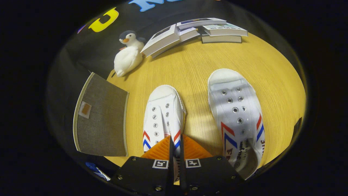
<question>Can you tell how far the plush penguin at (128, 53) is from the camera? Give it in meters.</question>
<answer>That's 0.308 m.</answer>
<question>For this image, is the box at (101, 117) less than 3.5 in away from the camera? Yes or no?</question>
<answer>No</answer>
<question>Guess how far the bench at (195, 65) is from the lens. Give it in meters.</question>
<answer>I'd say 0.235 m.</answer>
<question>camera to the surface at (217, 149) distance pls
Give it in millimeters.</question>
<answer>136 mm, roughly.</answer>
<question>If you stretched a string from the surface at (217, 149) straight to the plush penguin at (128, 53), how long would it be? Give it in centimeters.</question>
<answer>They're about 49.9 cm apart.</answer>
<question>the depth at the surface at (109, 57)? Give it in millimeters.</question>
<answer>Estimated at 575 mm.</answer>
